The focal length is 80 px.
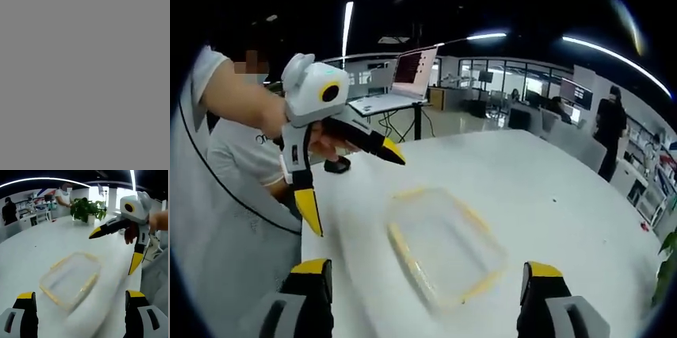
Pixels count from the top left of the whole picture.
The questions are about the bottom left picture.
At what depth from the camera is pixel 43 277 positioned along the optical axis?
0.837 feet

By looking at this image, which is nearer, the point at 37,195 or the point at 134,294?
the point at 134,294

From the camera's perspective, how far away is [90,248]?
16.59 inches

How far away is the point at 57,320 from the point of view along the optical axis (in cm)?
14.3

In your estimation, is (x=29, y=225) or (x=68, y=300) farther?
(x=29, y=225)

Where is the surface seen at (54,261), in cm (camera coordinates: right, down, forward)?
(-13.0, 3.2, 33.1)

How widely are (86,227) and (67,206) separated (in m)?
0.905

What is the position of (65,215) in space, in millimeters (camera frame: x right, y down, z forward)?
(-369, -767, 1388)

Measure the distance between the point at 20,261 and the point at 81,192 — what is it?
20.885 ft

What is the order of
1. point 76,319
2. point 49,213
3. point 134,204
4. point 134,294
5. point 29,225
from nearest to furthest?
point 134,294
point 134,204
point 76,319
point 29,225
point 49,213

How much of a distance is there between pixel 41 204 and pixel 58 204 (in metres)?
3.996

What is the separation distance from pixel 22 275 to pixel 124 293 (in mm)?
405

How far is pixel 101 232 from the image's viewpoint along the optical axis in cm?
22.4

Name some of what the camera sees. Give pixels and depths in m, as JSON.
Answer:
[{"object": "white table", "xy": [27, 259], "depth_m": 0.327}, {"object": "plant", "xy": [87, 209], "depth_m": 0.654}]

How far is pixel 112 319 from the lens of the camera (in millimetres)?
150

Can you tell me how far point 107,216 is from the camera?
1355 millimetres

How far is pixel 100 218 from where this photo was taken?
778 millimetres

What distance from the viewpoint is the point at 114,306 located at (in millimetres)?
182
